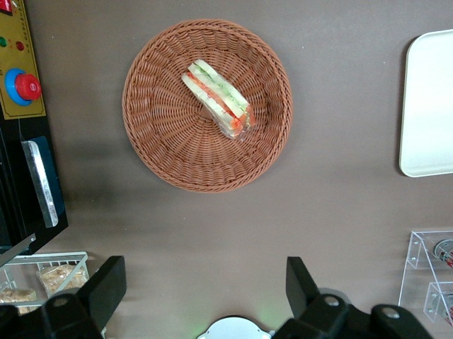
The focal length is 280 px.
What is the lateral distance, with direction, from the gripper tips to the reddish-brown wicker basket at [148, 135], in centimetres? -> 13.5 cm to the left.
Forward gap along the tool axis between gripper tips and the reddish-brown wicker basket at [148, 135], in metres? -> 0.367 m more.
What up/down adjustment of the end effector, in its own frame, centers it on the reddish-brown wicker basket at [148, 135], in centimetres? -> Shift 6.4 cm up.
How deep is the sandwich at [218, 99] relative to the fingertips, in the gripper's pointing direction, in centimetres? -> Approx. 28.0 cm.
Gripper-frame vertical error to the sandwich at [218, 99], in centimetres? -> Move the gripper 12.1 cm up.
